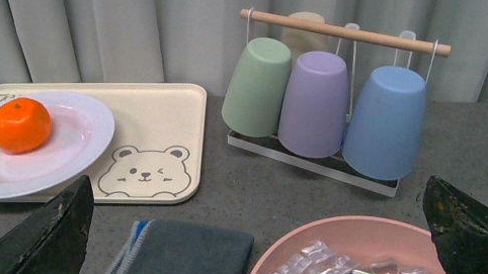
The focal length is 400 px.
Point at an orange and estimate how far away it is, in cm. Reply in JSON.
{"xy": [21, 123], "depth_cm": 52.0}
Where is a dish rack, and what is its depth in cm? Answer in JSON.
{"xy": [332, 167], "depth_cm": 50.8}
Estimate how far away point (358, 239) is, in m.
0.33
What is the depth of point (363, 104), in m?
0.42
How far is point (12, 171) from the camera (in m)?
0.52
